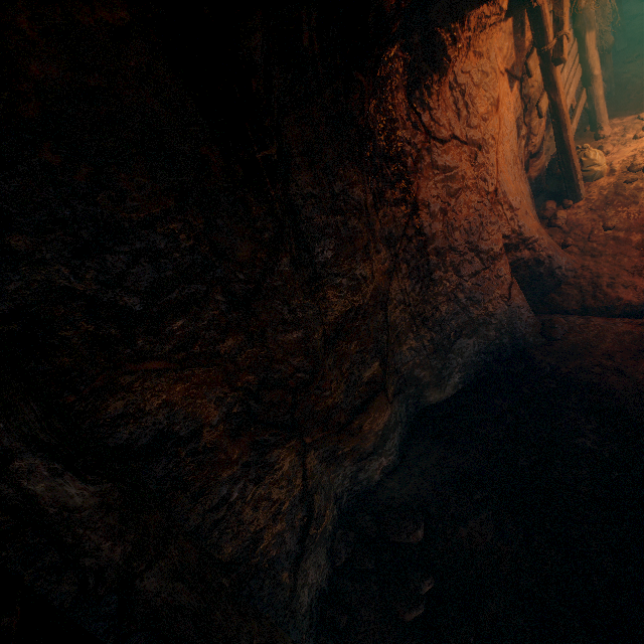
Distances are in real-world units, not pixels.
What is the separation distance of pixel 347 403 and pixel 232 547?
60.2 inches

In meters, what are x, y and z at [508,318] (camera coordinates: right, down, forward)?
(2.84, -0.05, 4.90)

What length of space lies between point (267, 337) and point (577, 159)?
728cm

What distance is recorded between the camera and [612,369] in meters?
4.11

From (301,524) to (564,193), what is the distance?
8.19m

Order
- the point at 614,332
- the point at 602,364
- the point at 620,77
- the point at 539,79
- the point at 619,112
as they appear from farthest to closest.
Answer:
the point at 620,77 → the point at 619,112 → the point at 539,79 → the point at 614,332 → the point at 602,364

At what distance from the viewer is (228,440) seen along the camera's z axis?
2443 mm

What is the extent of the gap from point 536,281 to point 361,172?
4.59 meters

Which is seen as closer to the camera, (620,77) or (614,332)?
(614,332)

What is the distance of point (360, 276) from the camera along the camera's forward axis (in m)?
2.95

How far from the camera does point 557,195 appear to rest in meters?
7.04

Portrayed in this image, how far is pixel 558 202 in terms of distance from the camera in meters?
6.93

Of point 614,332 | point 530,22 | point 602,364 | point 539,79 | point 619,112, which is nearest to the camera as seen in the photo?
point 602,364

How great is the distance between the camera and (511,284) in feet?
16.4

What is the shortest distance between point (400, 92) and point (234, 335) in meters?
3.11

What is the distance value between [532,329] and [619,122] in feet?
20.5

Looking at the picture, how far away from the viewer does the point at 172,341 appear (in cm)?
202

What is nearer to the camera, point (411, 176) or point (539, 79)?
point (411, 176)

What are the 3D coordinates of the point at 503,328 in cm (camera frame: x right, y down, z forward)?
(277, 10, 490)

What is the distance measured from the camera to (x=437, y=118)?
3.69 meters

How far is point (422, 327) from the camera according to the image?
436 cm

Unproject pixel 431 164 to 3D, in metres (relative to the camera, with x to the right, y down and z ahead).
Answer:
(1.29, -1.87, 3.82)

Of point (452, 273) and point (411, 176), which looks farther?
point (452, 273)
